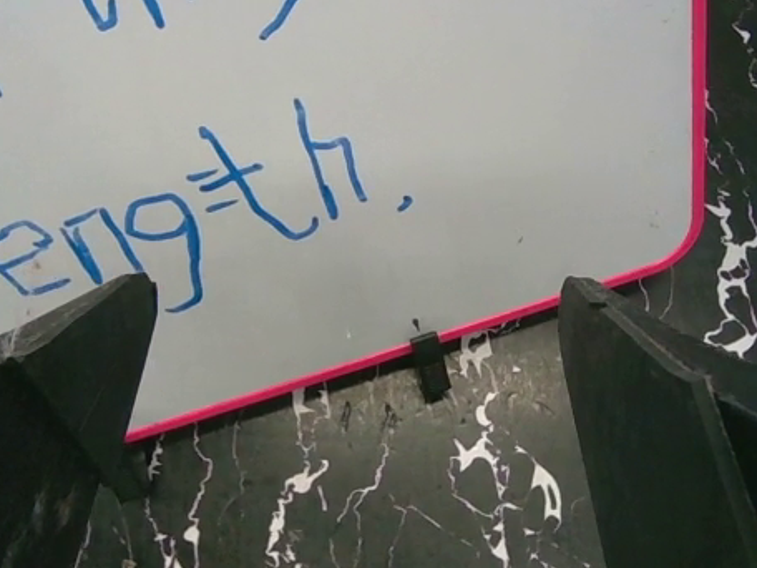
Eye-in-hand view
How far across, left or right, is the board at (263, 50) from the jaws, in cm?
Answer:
left 4 centimetres
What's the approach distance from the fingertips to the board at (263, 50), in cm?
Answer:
roughly 12 centimetres
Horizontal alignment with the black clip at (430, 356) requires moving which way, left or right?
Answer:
right
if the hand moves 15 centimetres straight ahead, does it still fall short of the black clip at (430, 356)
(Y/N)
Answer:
N
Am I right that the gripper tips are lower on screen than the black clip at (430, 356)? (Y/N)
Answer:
N
